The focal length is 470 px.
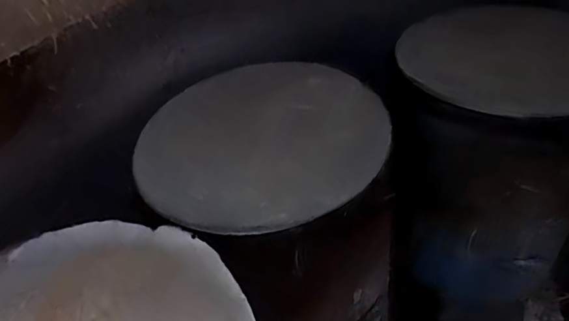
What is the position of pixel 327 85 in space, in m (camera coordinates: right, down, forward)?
(0.072, -0.125, 0.793)

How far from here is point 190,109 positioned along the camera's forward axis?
0.769 metres

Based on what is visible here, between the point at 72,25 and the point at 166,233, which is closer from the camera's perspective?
the point at 166,233

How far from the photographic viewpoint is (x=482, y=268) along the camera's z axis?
990mm

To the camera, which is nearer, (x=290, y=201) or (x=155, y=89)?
(x=290, y=201)

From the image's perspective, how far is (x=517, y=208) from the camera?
0.868 meters

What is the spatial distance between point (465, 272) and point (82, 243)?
0.793 metres

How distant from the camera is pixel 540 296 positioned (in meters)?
1.070

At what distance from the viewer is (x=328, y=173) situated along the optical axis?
1.973 ft

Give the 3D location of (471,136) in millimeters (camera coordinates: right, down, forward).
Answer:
(307, -40, 775)

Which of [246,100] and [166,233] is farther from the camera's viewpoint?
[246,100]

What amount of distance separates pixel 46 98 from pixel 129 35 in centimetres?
18.6

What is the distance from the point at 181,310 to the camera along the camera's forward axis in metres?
0.480

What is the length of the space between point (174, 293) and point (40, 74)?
43.4 centimetres

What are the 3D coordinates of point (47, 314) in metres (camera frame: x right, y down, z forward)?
(-0.244, 0.158, 0.484)

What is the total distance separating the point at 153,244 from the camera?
1.769 feet

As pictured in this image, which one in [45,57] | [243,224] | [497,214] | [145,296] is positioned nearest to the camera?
[145,296]

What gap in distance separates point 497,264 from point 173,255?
2.374ft

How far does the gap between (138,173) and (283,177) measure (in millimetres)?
224

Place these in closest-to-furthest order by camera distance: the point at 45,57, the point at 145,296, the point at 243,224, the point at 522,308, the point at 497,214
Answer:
the point at 145,296, the point at 243,224, the point at 45,57, the point at 497,214, the point at 522,308

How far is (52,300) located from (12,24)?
0.643 meters

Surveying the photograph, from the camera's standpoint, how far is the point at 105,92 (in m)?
0.830

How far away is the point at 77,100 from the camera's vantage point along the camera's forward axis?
79.1 centimetres
